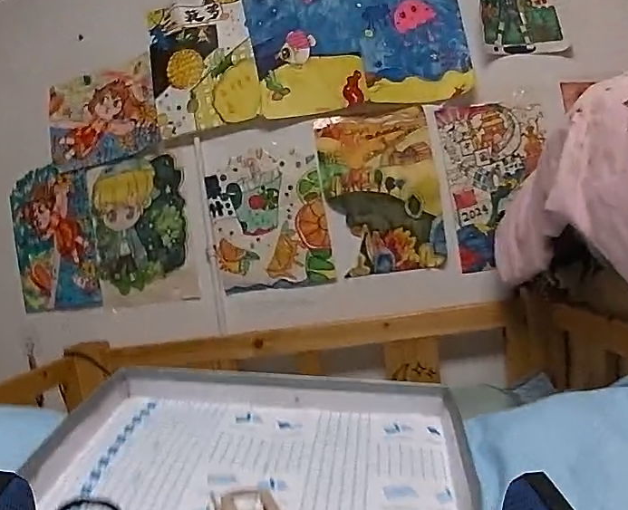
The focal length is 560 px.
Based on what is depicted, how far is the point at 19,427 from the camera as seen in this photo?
493 millimetres

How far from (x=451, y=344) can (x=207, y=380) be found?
755 millimetres

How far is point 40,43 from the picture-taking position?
1.330 metres

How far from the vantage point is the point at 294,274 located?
1267mm

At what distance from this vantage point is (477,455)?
45.9cm

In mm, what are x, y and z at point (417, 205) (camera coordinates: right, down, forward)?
(230, -113, 1233)

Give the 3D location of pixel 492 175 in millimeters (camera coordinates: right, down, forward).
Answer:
(402, -185, 1212)

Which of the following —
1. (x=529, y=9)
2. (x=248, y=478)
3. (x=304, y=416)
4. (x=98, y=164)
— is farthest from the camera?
(x=98, y=164)

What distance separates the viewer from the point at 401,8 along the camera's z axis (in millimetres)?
1225

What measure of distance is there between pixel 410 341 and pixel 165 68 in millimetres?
867

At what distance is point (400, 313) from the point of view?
1240mm

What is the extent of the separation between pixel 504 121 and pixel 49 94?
1.139 m

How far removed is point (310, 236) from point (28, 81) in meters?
0.883

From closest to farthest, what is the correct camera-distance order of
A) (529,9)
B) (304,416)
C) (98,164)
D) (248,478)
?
1. (248,478)
2. (304,416)
3. (529,9)
4. (98,164)

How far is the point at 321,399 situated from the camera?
0.558 meters

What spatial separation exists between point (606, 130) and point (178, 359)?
1.022m

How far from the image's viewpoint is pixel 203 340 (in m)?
1.267

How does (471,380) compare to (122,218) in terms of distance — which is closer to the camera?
(471,380)

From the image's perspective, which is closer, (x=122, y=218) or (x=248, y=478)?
(x=248, y=478)

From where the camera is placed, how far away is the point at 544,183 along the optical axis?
0.813 m

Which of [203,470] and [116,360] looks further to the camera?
[116,360]

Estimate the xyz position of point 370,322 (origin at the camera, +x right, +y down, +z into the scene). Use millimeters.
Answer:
(123, 147, 1212)

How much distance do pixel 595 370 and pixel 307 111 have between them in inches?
32.11
